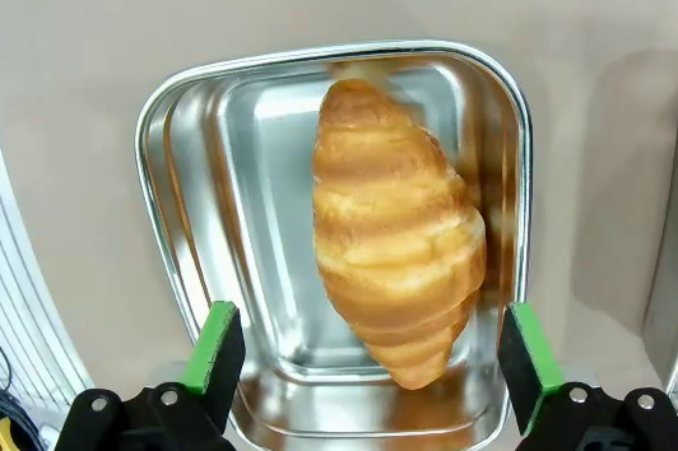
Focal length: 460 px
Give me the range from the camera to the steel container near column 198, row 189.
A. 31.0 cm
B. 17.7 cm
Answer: B
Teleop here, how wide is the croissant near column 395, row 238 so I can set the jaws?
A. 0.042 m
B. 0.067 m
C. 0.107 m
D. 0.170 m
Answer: B
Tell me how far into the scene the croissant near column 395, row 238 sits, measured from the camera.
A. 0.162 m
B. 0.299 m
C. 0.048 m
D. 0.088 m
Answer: A
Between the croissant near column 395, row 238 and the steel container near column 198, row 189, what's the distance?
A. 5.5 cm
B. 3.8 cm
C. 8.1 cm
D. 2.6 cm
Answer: C
